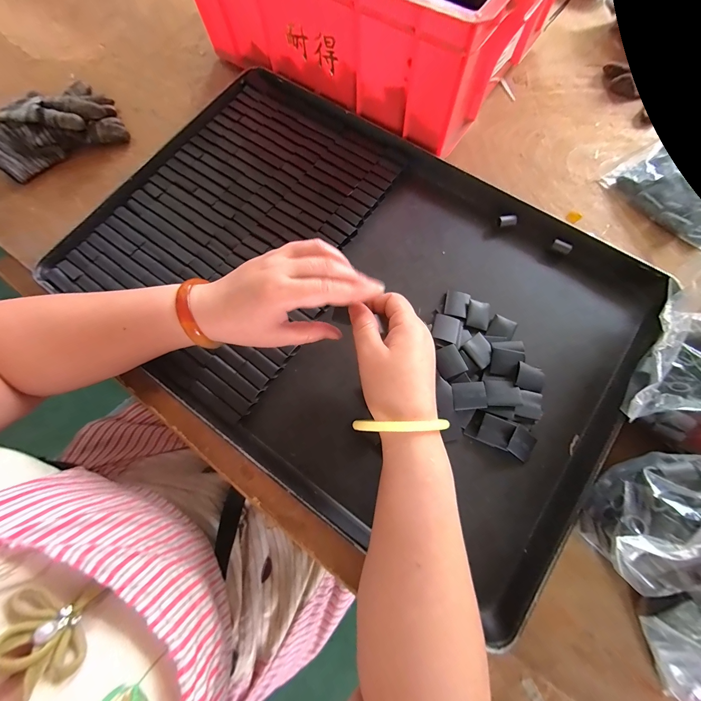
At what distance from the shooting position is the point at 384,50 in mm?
324

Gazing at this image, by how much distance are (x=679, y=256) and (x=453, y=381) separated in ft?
1.018

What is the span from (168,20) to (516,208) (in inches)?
24.65

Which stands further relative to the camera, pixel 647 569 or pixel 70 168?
pixel 70 168

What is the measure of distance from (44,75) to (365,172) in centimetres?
54.6

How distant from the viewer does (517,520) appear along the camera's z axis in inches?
11.21

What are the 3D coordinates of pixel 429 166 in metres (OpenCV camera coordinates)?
(0.098, -0.228, 0.383)

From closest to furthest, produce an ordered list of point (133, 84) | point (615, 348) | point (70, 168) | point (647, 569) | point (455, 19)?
1. point (647, 569)
2. point (455, 19)
3. point (615, 348)
4. point (70, 168)
5. point (133, 84)

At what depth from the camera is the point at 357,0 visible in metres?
0.299

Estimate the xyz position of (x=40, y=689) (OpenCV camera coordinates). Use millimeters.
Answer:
(-160, 175, 160)

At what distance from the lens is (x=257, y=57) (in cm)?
43.6

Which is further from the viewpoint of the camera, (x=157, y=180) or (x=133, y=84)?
(x=133, y=84)

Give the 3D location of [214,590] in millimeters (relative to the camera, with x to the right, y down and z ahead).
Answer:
(-126, 223, 287)

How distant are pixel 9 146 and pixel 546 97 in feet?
2.329

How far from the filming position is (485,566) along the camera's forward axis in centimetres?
27.5

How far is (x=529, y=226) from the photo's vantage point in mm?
354

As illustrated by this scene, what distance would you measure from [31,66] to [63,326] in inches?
21.55

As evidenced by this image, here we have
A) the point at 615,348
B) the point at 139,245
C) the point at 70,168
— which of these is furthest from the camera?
the point at 70,168

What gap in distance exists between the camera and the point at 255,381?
316mm

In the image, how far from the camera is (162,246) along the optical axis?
1.189ft

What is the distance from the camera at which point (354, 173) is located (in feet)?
1.247

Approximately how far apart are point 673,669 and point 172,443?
0.481m

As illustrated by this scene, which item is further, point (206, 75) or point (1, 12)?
point (1, 12)
